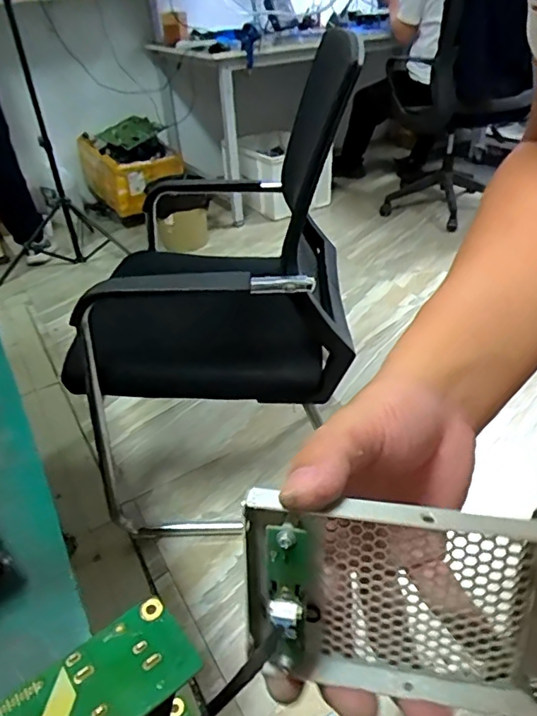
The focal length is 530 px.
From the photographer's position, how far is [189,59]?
2.164 metres

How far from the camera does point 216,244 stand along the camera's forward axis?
2.461m

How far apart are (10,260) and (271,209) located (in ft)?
3.922

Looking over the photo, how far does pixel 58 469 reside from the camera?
4.186 ft

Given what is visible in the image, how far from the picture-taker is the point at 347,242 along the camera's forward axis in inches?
92.74

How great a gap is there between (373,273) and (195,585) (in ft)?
4.752

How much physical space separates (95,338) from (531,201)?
2.260ft

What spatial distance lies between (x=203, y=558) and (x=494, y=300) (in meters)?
0.973

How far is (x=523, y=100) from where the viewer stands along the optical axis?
215.9 centimetres

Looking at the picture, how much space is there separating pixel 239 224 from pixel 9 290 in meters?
1.122

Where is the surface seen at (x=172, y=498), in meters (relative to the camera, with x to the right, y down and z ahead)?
(-0.220, 0.324, 1.213)

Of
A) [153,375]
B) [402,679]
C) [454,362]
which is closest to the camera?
[402,679]

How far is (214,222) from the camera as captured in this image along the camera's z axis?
2486mm

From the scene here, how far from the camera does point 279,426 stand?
137.7cm

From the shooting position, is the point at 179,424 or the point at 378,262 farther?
the point at 378,262

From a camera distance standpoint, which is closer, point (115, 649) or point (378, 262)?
point (115, 649)

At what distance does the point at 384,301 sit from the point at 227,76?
1119mm

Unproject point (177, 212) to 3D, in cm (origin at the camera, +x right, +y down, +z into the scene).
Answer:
(-38.0, -61.0, 220.8)

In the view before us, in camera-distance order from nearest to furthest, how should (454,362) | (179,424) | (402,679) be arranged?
(402,679), (454,362), (179,424)

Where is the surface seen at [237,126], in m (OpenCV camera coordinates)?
(-0.139, -1.023, 2.333)

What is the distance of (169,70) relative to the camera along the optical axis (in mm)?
2343

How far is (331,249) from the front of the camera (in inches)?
47.14

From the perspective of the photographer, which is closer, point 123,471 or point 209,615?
point 209,615
